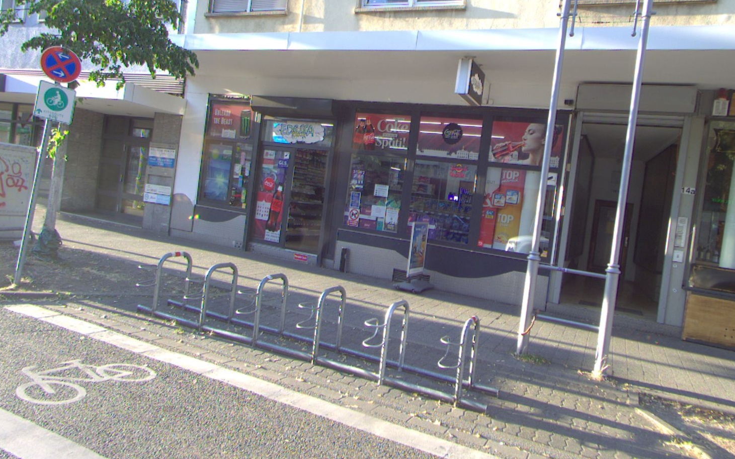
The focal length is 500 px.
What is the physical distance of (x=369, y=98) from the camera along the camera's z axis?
965 cm

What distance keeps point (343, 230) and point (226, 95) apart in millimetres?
4232

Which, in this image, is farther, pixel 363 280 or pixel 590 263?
pixel 590 263

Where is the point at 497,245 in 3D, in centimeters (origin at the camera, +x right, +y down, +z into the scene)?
(229, 27, 857)

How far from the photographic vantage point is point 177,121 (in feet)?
39.1

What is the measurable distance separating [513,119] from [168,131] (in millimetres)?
8116

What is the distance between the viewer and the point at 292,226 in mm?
13041

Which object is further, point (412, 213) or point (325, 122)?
point (325, 122)

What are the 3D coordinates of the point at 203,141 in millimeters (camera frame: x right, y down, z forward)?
(-3701, -1950, 11609)

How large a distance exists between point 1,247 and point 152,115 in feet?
16.7

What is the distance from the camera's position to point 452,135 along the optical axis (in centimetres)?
879

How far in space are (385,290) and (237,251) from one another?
398 centimetres

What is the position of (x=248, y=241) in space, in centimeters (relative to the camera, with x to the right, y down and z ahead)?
(-254, 23, 1095)

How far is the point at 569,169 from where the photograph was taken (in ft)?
26.0

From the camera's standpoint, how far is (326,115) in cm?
974

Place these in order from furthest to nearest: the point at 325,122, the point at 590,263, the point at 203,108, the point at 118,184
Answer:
the point at 118,184 → the point at 590,263 → the point at 203,108 → the point at 325,122

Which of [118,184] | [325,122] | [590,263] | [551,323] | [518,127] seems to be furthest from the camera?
[118,184]

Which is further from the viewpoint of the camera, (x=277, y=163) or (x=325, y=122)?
(x=277, y=163)

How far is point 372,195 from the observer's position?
11283mm

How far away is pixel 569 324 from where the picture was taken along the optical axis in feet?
24.5

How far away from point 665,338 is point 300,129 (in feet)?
24.9

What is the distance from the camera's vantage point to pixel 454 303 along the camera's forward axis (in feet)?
26.4

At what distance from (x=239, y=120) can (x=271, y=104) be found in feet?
4.01
